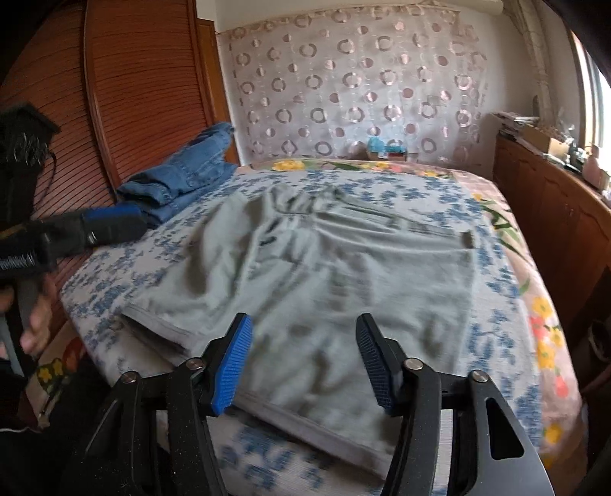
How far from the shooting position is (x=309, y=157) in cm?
209.0

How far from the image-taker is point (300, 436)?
0.10 m

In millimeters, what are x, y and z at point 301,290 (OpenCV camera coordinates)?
(-2, 19, 208)

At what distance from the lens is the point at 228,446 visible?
0.347 ft

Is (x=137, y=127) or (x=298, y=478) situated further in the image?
(x=137, y=127)

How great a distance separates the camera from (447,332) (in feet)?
0.50

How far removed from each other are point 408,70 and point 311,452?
221.9 centimetres

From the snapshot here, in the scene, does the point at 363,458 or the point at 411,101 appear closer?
the point at 363,458

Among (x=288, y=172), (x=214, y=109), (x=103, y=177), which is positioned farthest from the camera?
(x=214, y=109)

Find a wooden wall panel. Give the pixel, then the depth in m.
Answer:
(134, 95), 0.628 m

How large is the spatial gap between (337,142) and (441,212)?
194.3 cm

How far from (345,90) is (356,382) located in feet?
7.05

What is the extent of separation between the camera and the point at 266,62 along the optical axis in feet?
5.18

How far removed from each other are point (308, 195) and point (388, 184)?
134mm

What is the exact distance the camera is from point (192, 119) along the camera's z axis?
101.1cm

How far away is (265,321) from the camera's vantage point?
0.18m

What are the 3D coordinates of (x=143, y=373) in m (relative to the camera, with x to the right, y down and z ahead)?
(-0.122, 0.081, 0.146)

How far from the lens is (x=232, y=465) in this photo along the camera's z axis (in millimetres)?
96
